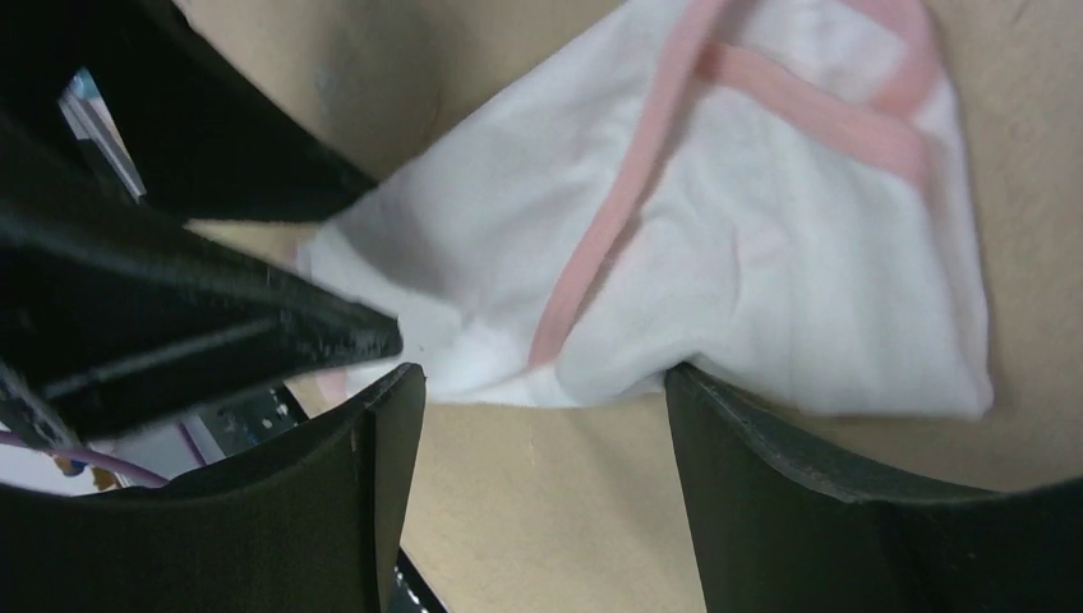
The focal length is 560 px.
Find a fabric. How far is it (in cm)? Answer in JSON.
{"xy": [694, 203], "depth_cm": 12.6}
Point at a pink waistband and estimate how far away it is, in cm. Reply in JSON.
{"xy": [866, 130], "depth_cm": 10.3}
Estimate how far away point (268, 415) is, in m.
0.339
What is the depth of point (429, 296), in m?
0.178
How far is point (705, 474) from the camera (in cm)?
11.3
